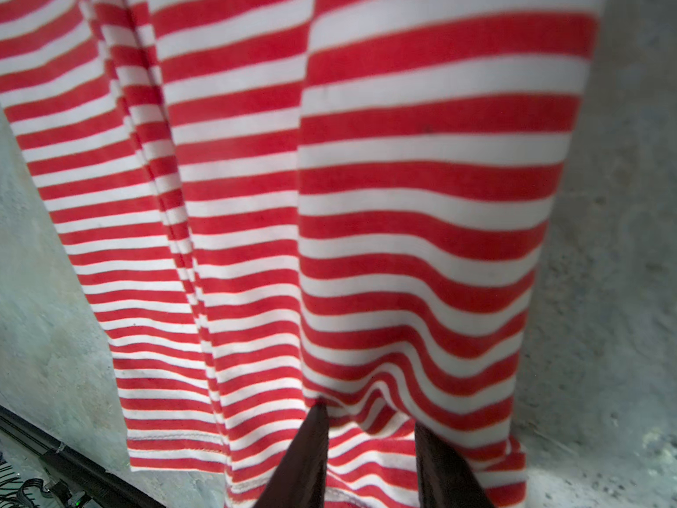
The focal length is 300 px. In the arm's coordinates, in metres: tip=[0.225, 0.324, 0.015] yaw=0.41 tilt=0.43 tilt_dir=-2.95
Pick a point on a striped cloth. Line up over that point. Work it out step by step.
Striped cloth: at (295, 158)
Spot straight below the gripper: (365, 419)
Error right in the image ~ -0.019 m
Error up in the image ~ 0.075 m
Image right, in the arm's axes = (cos(yaw), sin(yaw)) = (cos(0.41), sin(0.41)) = (0.917, 0.399)
Image up, in the arm's axes = (-sin(yaw), cos(yaw)) = (-0.399, 0.917)
Move = error right * image right + error up * image up = -0.019 * (0.917, 0.399) + 0.075 * (-0.399, 0.917) = (-0.047, 0.061) m
Target = tip + move = (0.225, 0.324) + (-0.047, 0.061) = (0.178, 0.385) m
Distance to move = sqrt((-0.047)**2 + 0.061**2) = 0.077 m
Lined up to begin with (within 0.02 m)? 0.077 >= 0.02, so no
